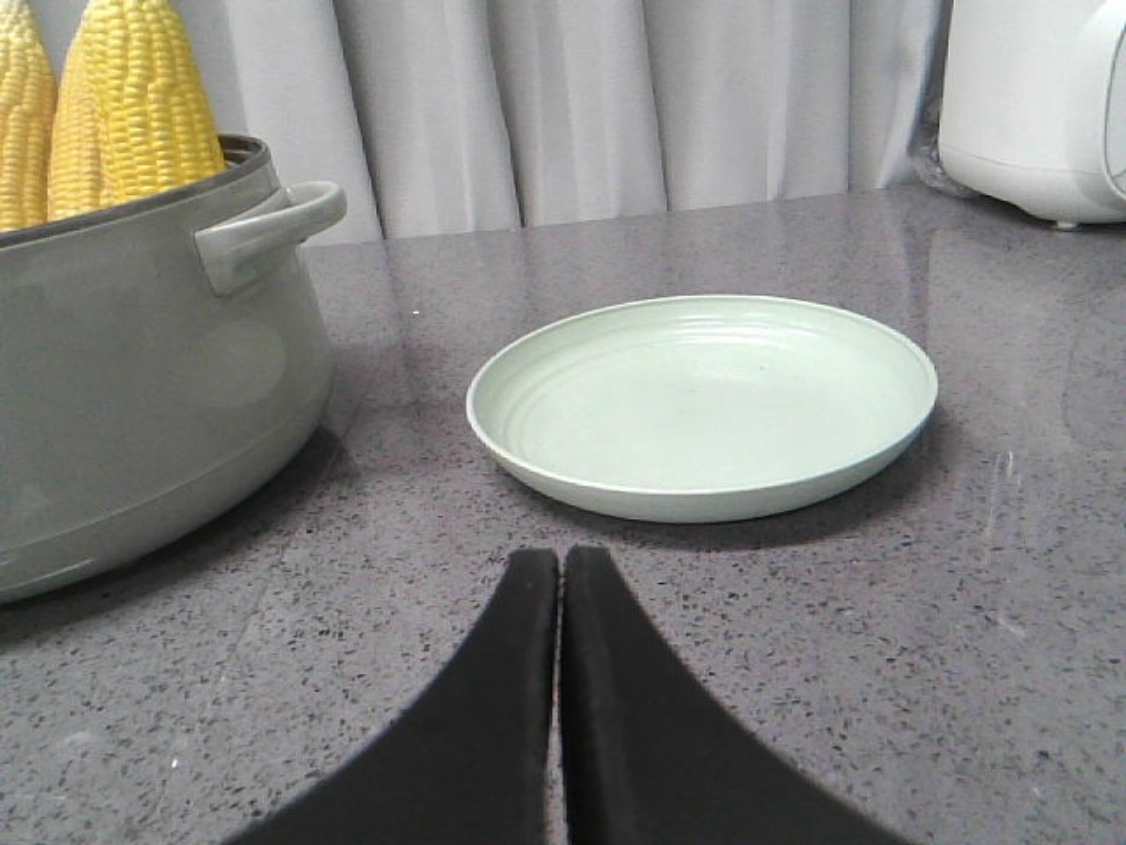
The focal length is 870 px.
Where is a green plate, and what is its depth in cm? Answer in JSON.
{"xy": [704, 402], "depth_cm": 40.4}
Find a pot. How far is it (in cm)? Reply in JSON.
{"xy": [143, 405], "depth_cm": 30.2}
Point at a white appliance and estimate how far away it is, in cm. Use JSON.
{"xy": [1038, 97], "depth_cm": 55.3}
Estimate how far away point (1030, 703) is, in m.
0.236
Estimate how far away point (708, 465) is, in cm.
35.4
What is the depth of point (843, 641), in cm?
26.4
